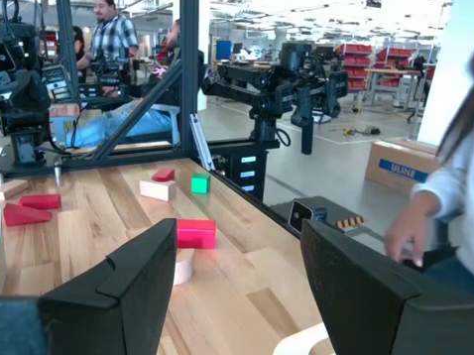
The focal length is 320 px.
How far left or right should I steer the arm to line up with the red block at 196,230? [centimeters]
left 3.7 centimeters
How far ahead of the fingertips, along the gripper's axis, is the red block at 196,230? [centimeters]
approximately 29.3 centimeters
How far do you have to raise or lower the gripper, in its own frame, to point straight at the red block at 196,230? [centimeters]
down 16.1 centimeters
